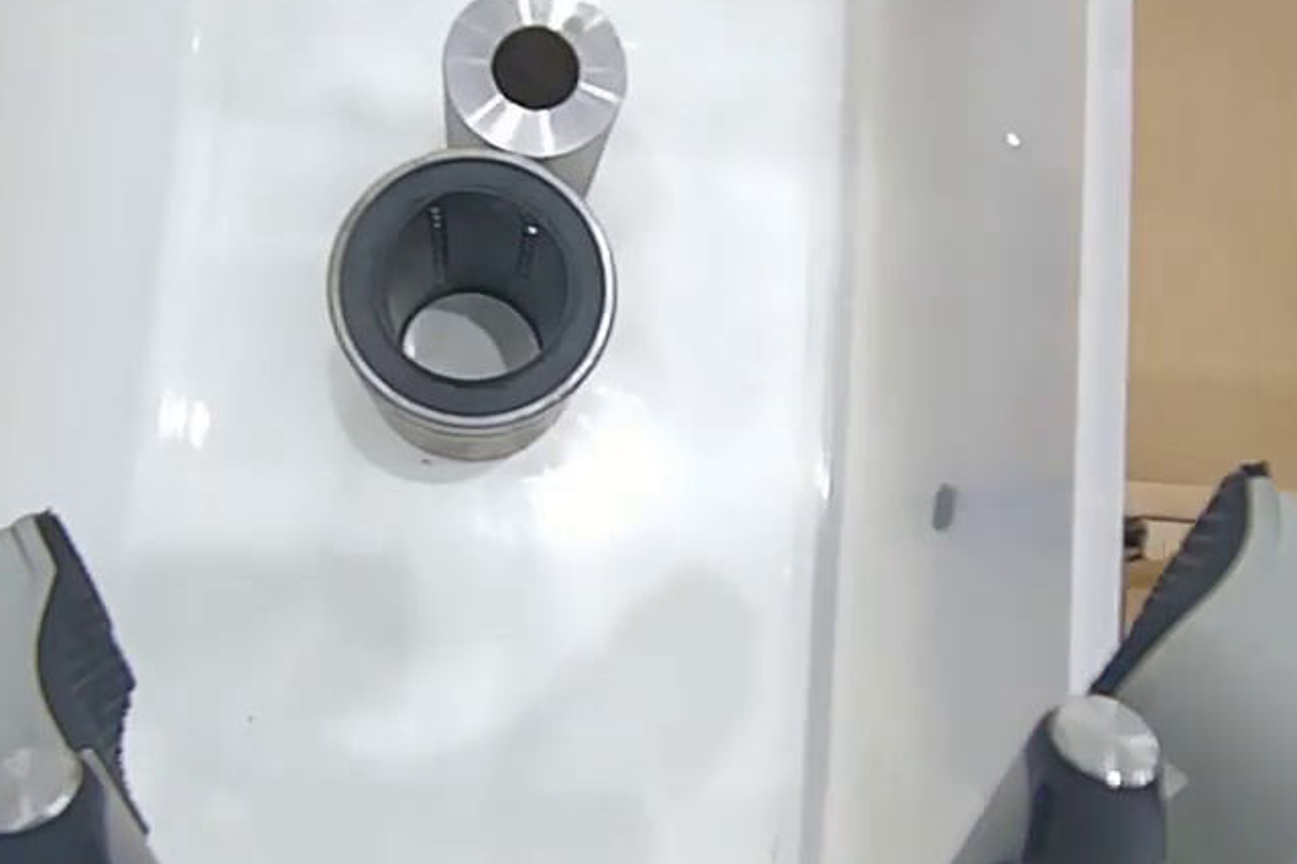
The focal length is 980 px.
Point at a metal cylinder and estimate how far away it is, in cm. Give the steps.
Location: (529, 55)
Edge pixels: (446, 44), (622, 108)
Apparent size = sqrt((622 - 446)^2 + (108 - 44)^2) = 187 px
Real size: about 3.8 cm
Depth = focal length * real size / apparent size = 980 * 3.8 / 187 = 19.9 cm
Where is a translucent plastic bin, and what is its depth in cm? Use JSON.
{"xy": [584, 763], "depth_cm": 23.8}
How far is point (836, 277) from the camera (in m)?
0.256
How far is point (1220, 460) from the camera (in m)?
0.263
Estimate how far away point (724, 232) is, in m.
0.254
